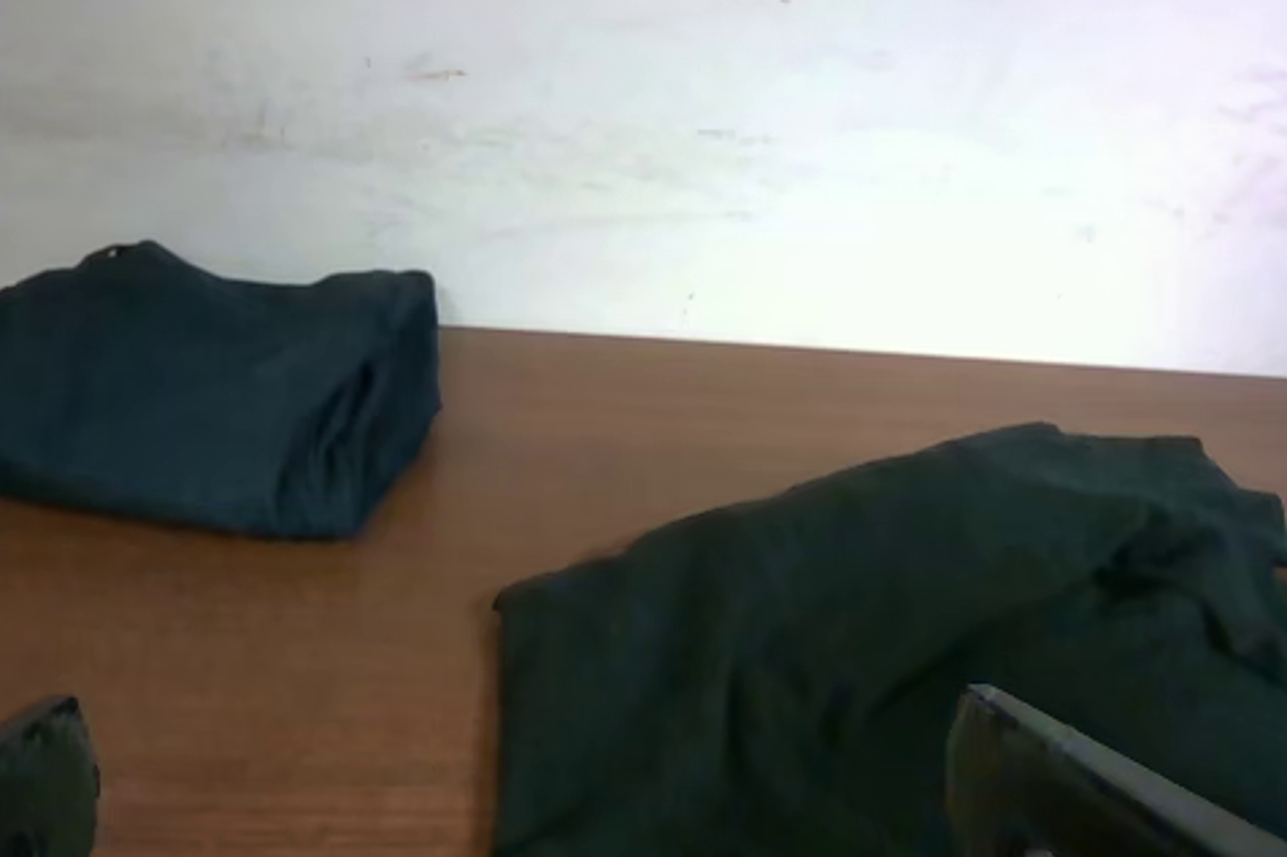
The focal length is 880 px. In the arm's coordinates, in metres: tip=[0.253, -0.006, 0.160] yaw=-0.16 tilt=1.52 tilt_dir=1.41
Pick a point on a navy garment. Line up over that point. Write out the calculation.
Navy garment: pixel (141, 387)
Where the gripper would land: below the picture
Gap right in the picture ≈ -0.179 m
Gap up in the picture ≈ 0.310 m
Picture right, in the arm's axes = (cos(yaw), sin(yaw)) = (cos(-0.16), sin(-0.16)) = (0.987, -0.159)
Picture up, in the arm's axes = (-sin(yaw), cos(yaw)) = (0.159, 0.987)
Move = gap right × picture right + gap up × picture up = -0.179 × (0.987, -0.159) + 0.310 × (0.159, 0.987) = (-0.127, 0.334) m
New position = tip + move = (0.253, -0.006) + (-0.127, 0.334) = (0.126, 0.328) m
Distance to move = √((-0.127)² + 0.334²) = 0.357 m
Already lined up (within 0.02 m)? 0.357 ≥ 0.02, so no
